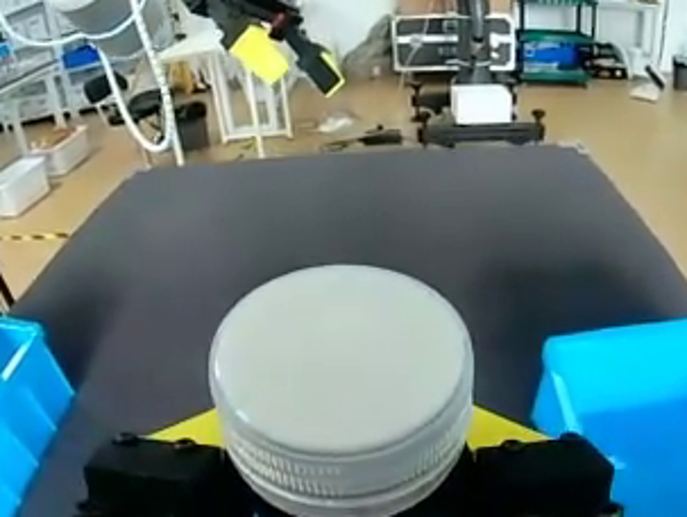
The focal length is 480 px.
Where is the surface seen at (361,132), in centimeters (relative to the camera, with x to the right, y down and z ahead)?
(10.6, -75.9, 283.1)

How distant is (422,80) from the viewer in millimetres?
3422

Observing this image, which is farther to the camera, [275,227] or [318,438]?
[275,227]

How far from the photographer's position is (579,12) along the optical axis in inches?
133.96

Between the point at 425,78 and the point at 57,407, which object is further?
the point at 425,78

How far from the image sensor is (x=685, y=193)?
189.8cm

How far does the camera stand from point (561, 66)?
3.474m

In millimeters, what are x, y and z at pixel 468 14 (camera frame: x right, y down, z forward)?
(626, -1242, 2164)

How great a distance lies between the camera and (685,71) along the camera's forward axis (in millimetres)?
3096

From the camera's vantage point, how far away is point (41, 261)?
76.48 inches

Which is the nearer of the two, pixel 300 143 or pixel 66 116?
pixel 300 143

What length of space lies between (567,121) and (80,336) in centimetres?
303.3

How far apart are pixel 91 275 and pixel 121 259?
0.038 meters

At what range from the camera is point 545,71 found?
3.394 m

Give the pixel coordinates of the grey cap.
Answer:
(345, 379)

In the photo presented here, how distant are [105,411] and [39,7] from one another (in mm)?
4864

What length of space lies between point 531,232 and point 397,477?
438mm

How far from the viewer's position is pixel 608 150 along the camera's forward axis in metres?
2.335
